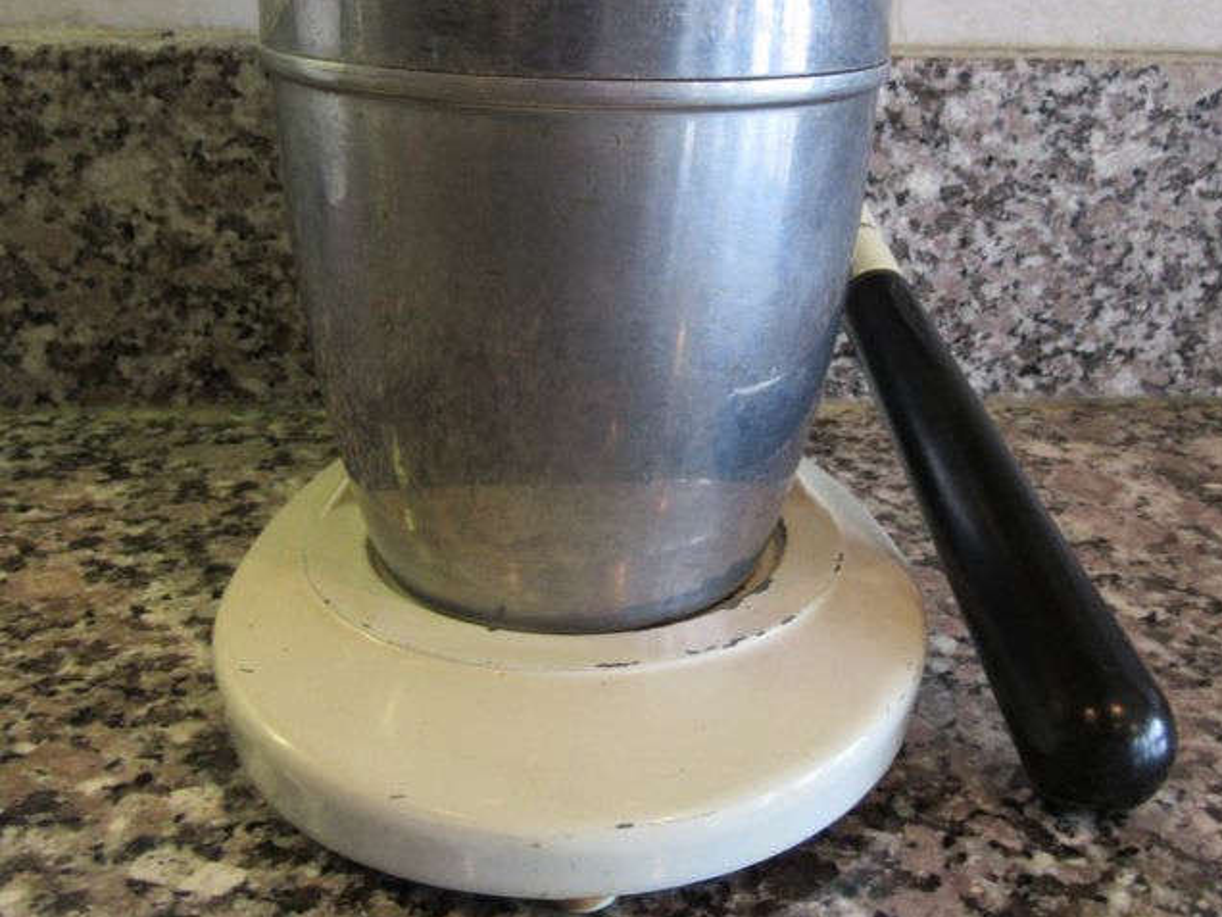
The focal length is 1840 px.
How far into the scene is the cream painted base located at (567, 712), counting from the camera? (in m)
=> It's 0.396 metres away.
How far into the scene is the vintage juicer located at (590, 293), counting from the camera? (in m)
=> It's 0.387 metres away.
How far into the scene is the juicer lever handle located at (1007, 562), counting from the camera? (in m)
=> It's 0.409 metres away.
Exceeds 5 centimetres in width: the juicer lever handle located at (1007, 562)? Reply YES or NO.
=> NO
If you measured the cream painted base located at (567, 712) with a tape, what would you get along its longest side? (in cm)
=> 14.7 centimetres, roughly.
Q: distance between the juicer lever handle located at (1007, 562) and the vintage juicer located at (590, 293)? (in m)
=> Roughly 0.112 metres.
